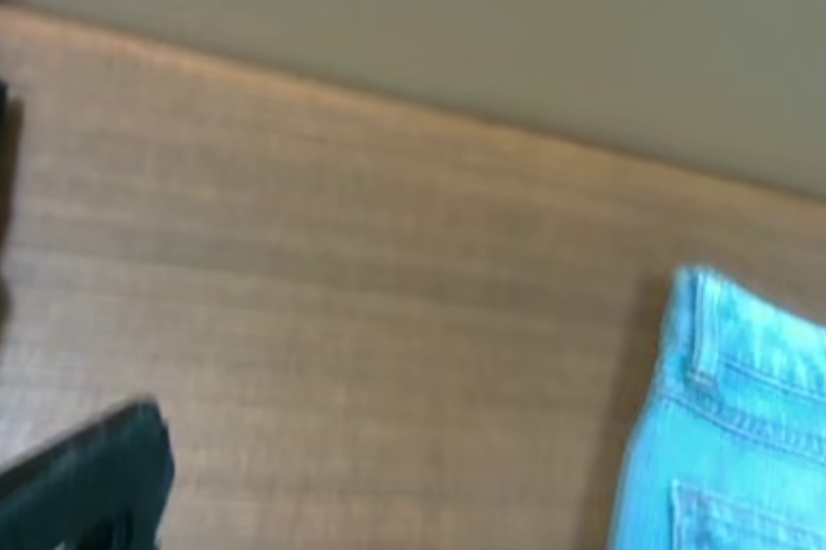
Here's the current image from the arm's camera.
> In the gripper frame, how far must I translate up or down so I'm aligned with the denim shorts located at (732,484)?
143 mm down in the tool frame.
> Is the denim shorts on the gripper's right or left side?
Right, no doubt.
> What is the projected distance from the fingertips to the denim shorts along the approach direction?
116 mm forward.
